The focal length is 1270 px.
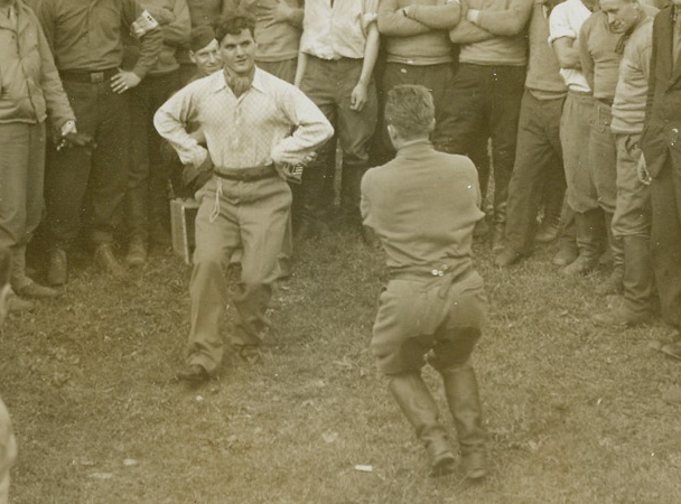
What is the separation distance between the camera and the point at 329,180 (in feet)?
30.5

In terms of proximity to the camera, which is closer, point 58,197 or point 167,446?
point 167,446

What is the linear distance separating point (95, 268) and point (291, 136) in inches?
89.8

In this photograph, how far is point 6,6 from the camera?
792 centimetres

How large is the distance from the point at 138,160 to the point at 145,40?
0.86 m

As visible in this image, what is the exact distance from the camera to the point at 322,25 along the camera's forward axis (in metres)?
9.08

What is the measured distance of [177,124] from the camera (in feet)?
24.6

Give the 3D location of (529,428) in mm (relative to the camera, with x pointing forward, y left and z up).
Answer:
(6599, -978, -913)

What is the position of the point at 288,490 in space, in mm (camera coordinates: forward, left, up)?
(6048, 247, -1126)

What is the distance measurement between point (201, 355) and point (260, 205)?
932 mm

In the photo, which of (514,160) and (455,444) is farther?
(514,160)

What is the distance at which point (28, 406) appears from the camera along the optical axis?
22.8 feet

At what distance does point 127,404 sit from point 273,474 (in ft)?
3.84

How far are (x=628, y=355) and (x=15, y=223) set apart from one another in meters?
3.91

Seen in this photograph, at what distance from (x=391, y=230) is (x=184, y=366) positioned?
2.06 metres

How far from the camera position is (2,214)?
812 cm

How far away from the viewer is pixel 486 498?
5869 millimetres

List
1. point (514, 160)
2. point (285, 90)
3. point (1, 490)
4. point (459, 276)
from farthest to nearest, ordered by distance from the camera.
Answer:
point (514, 160)
point (285, 90)
point (459, 276)
point (1, 490)

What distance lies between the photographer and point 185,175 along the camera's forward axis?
27.3ft

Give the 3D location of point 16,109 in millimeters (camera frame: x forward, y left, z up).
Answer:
(7936, 2029, 895)

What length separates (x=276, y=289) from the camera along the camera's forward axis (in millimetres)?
8530

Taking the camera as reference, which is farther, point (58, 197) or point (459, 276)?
point (58, 197)

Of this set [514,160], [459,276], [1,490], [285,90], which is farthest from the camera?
[514,160]
